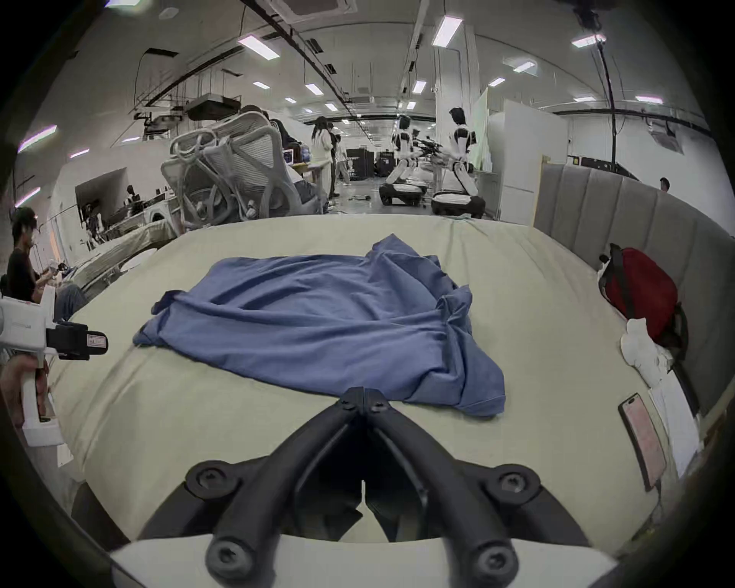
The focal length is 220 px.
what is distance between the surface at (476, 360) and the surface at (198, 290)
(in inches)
22 in
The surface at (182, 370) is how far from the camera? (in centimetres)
23 cm
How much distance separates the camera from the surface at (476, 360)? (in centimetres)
22 cm
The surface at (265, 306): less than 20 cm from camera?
No
